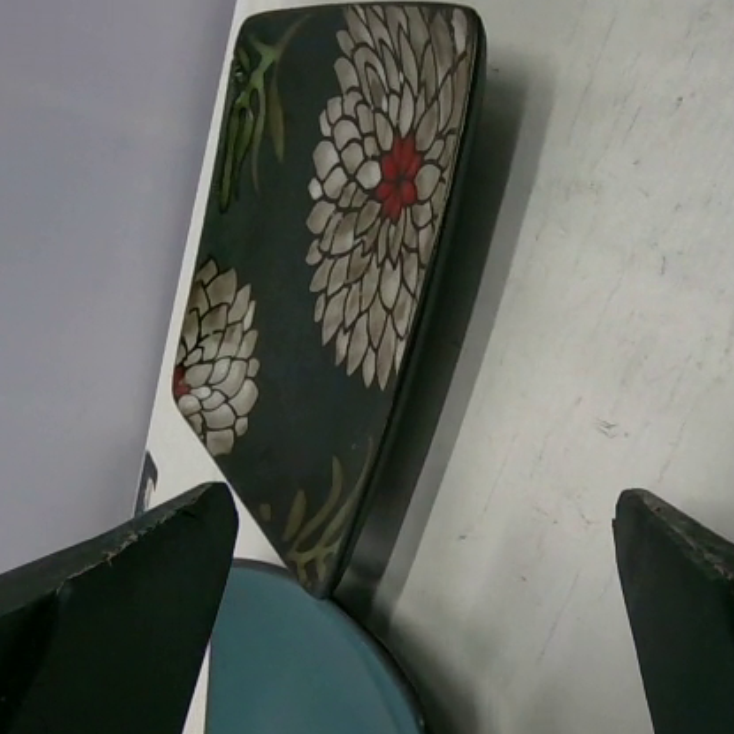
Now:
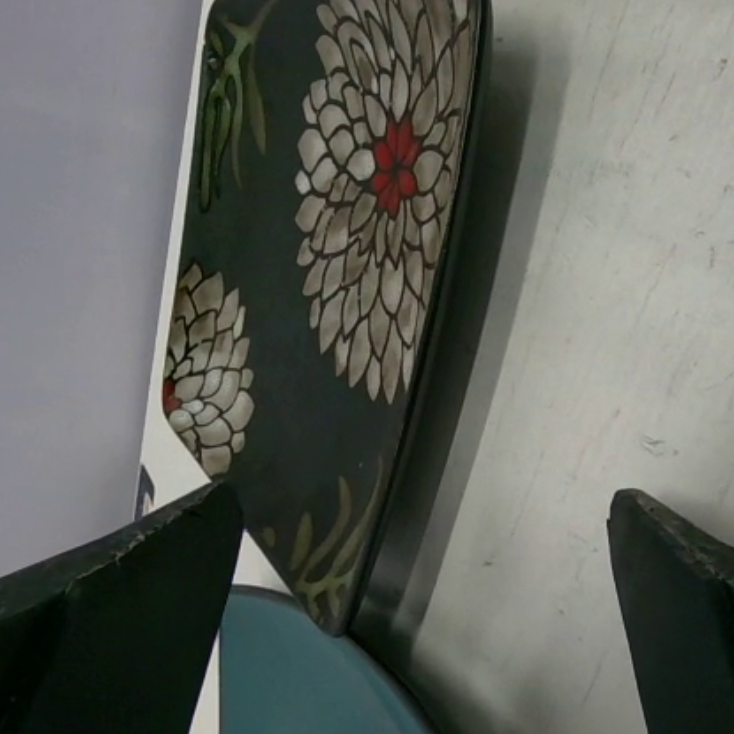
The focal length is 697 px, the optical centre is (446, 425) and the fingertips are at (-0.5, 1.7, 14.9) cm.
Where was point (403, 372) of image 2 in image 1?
[395, 361]
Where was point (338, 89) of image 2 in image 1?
[352, 106]
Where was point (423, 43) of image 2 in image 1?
[428, 69]
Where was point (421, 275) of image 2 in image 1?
[416, 274]
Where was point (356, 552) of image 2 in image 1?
[343, 525]
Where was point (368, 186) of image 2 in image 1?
[374, 194]
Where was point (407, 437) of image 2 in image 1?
[393, 422]
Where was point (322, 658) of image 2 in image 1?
[308, 624]
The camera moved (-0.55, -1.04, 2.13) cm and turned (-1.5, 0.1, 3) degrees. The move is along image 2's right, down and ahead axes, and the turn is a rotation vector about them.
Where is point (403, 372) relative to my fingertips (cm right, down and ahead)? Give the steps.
Match in image 1: (395, 361)
Lens distortion: small
Corrected for the turn = (395, 361) rotated by (1.5, -0.1, -3) degrees = (390, 345)
Shift in y = 345 - 372 = -27 px
Pixels from centre = 345 - 425 = -80 px
Depth = (focal length * move down - pixels from centre * move ahead) / shift = (697 * (-1.04) - (-80) * 2.13) / (-27) = (-724.88 - (-170.4)) / (-27) = -554.48 / (-27) = 20.5 cm
Right of the camera = (x - centre x) * depth / focal length = (403 - 446) * 20.5 / 697 = -1.3 cm
Down from the camera = (y - centre y) * depth / focal length = (372 - 425) * 20.5 / 697 = -1.6 cm
From the fingertips = (right, down, depth) - fingertips = (-1.3, -1.6, 20.5) - (-0.5, 1.7, 14.9) = (-0.8, -3.3, 5.6) cm
Is that point where the fingertips would close? no
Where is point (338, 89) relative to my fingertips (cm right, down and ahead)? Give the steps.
Match in image 1: (352, 106)
Lens distortion: small
Corrected for the turn = (352, 106) rotated by (1.5, -0.1, -3) degrees = (332, 89)
Shift in x = 332 - 338 = -6 px, too small to triangulate
Estimated depth ≈ 23.7 cm
Right of the camera ≈ -3.7 cm
Down from the camera ≈ -11.6 cm
From the fingertips = (right, down, depth) - fingertips = (-3.7, -11.6, 23.7) - (-0.5, 1.7, 14.9) = (-3.2, -13.3, 8.8) cm
Is that point where the fingertips would close? no
